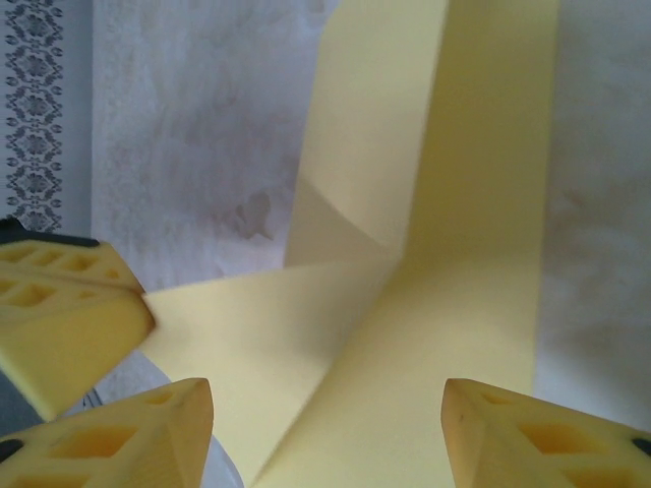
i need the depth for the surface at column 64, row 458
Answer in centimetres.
6.1 cm
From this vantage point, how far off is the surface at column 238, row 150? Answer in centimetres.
24.1 cm
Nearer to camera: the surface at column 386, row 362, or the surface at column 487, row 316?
the surface at column 487, row 316
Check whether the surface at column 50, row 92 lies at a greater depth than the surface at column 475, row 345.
yep
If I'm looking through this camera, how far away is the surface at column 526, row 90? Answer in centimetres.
11.0 cm
